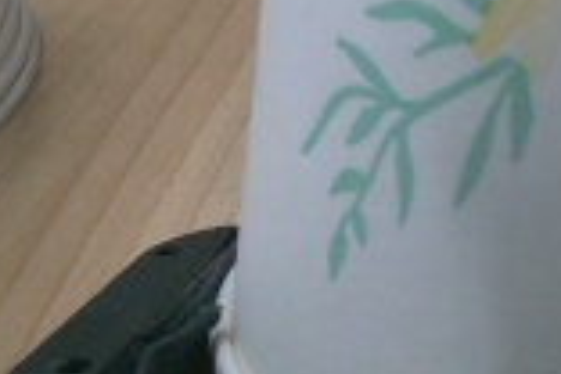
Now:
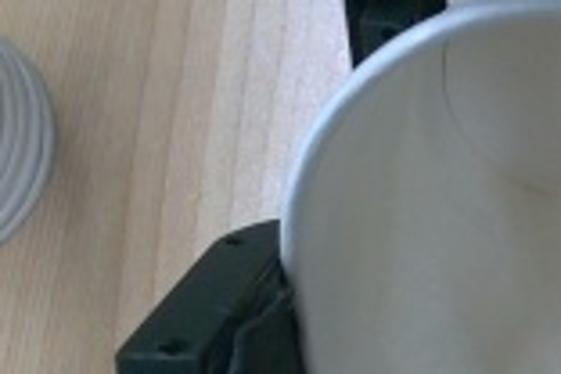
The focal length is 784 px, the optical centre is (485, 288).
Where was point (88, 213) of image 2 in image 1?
[28, 172]
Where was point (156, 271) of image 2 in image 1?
[83, 248]
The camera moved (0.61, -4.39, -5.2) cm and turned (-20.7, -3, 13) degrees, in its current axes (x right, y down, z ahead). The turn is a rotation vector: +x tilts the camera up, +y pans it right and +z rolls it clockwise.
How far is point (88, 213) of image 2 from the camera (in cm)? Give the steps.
In image 1: (28, 172)
Lens distortion: small
Corrected for the turn = (28, 172) rotated by (20.7, 3, -13) degrees = (-10, -20)
Shift in y = -20 − 213 = -233 px
Pixels from centre = -20 − 288 = -308 px
Depth = (focal length × move down − pixels from centre × move ahead) / shift = (784 × (-4.39) − (-308) × (-5.2)) / (-233) = (-3441.76 − 1601.6) / (-233) = -5043.36 / (-233) = 21.6 cm
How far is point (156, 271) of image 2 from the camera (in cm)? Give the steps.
In image 1: (83, 248)
Lens distortion: small
Corrected for the turn = (83, 248) rotated by (20.7, 3, -13) degrees = (78, 48)
Shift in y = 48 − 271 = -223 px
Pixels from centre = 48 − 288 = -240 px
Depth = (focal length × move down − pixels from centre × move ahead) / shift = (784 × (-4.39) − (-240) × (-5.2)) / (-223) = (-3441.76 − 1248) / (-223) = -4689.76 / (-223) = 21.0 cm
